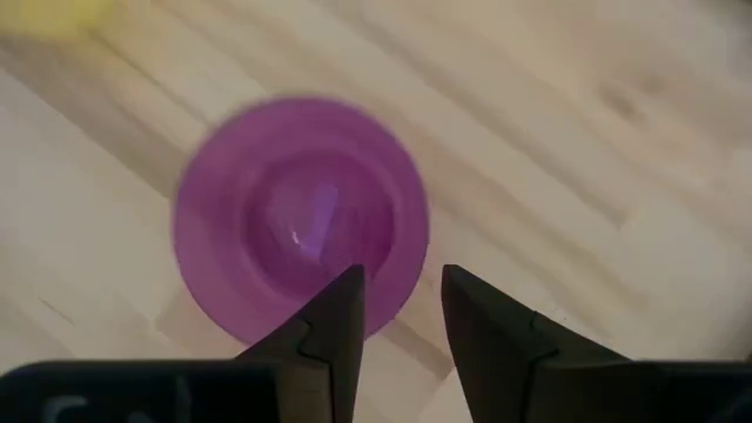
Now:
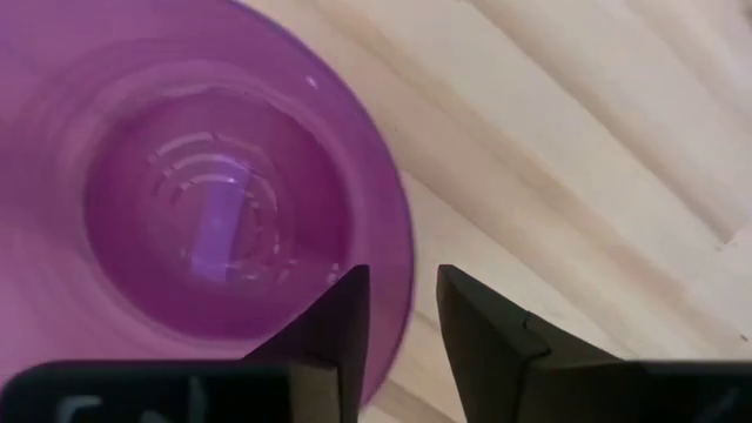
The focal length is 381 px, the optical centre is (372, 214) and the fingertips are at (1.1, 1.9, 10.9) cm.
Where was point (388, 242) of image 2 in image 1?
[413, 236]
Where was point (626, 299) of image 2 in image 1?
[559, 265]
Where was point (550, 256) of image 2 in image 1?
[506, 237]
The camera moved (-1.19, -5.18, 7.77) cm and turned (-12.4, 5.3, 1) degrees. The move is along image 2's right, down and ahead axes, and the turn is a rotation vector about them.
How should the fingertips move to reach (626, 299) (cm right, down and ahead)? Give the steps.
Same point in image 1: (559, 265)
Lens distortion: small
With the camera's turn undone = (559, 265) rotated by (12.4, -5.3, -1) degrees = (516, 179)
Shift in y = 179 - 299 = -120 px
Pixels from centre = 179 - 214 = -35 px
Depth = (focal length × move down - pixels from centre × move ahead) / shift = (381 × (-5.18) - (-35) × 7.77) / (-120) = (-1973.58 - (-271.95)) / (-120) = -1701.63 / (-120) = 14.2 cm
Right of the camera = (x - centre x) × depth / focal length = (626 - 372) × 14.2 / 381 = 9.5 cm
Down from the camera = (y - centre y) × depth / focal length = (299 - 214) × 14.2 / 381 = 3.2 cm
Offset = (right, down, depth) - fingertips = (9.5, 3.2, 14.2) - (1.1, 1.9, 10.9) = (8.4, 1.3, 3.3) cm
If I closed now, would that point be between the fingertips? no
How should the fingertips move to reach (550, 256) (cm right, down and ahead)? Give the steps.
Same point in image 1: (506, 237)
Lens distortion: small
With the camera's turn undone = (506, 237) rotated by (12.4, -5.3, -1) degrees = (468, 152)
Shift in y = 152 - 256 = -104 px
Pixels from centre = 152 - 214 = -62 px
Depth = (focal length × move down - pixels from centre × move ahead) / shift = (381 × (-5.18) - (-62) × 7.77) / (-104) = (-1973.58 - (-481.74)) / (-104) = -1491.84 / (-104) = 14.3 cm
Right of the camera = (x - centre x) × depth / focal length = (550 - 372) × 14.3 / 381 = 6.7 cm
Down from the camera = (y - centre y) × depth / focal length = (256 - 214) × 14.3 / 381 = 1.6 cm
Offset = (right, down, depth) - fingertips = (6.7, 1.6, 14.3) - (1.1, 1.9, 10.9) = (5.6, -0.3, 3.4) cm
If I closed now, would that point be between the fingertips? no
